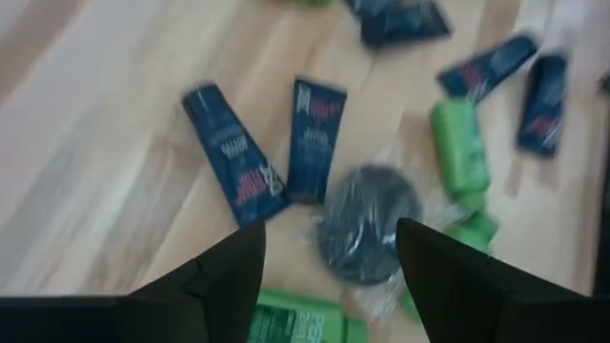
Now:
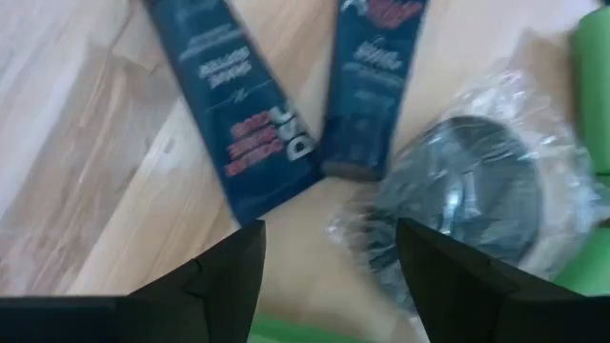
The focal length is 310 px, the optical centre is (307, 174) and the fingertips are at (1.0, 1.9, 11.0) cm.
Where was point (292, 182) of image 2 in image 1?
[272, 206]
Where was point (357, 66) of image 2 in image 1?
[305, 142]
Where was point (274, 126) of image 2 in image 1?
[261, 176]
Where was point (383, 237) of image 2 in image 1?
[329, 237]
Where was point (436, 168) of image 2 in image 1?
[353, 196]
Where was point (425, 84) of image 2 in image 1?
[347, 148]
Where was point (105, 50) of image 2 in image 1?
[163, 138]
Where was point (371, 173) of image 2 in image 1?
[317, 200]
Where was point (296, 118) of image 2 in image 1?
[273, 172]
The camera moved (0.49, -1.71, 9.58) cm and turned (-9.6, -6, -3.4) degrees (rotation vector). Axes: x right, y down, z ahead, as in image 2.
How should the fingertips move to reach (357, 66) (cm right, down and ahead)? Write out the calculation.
Match in image 1: (305, 142)
Lens distortion: small
With the camera's turn undone = (305, 142) rotated by (9.6, 6, 3.4) degrees = (342, 89)
Disparity in y = 89 - 66 = 23 px
Pixels from centre = 89 - 174 = -85 px
Depth = (focal length * move down - pixels from centre * move ahead) / disparity = (310 * (-1.71) - (-85) * 9.58) / 23 = (-530.1 - (-814.3)) / 23 = 284.2 / 23 = 12.4 cm
Right of the camera = (x - centre x) * depth / focal length = (357 - 307) * 12.4 / 310 = 2.0 cm
Down from the camera = (y - centre y) * depth / focal length = (66 - 174) * 12.4 / 310 = -4.3 cm
From the fingertips = (right, down, depth) - fingertips = (2.0, -4.3, 12.4) - (1.0, 1.9, 11.0) = (1.0, -6.2, 1.4) cm
Would the fingertips close on that exact spot? no
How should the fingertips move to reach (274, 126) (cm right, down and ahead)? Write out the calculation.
Match in image 1: (261, 176)
Lens distortion: small
With the camera's turn undone = (261, 176) rotated by (9.6, 6, 3.4) degrees = (295, 122)
Disparity in x = 295 - 274 = 21 px
Pixels from centre = 295 - 307 = -12 px
Depth = (focal length * move right - pixels from centre * move ahead) / disparity = (310 * 0.49 - (-12) * 9.58) / 21 = (151.9 - (-114.96)) / 21 = 266.86 / 21 = 12.7 cm
Right of the camera = (x - centre x) * depth / focal length = (274 - 307) * 12.7 / 310 = -1.4 cm
Down from the camera = (y - centre y) * depth / focal length = (126 - 174) * 12.7 / 310 = -2.0 cm
From the fingertips = (right, down, depth) - fingertips = (-1.4, -2.0, 12.7) - (1.0, 1.9, 11.0) = (-2.4, -3.9, 1.7) cm
Would the fingertips close on that exact spot? no
